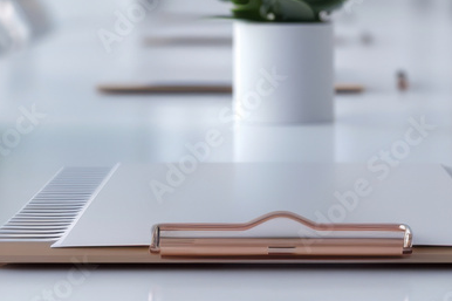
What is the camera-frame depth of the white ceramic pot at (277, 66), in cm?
120.6
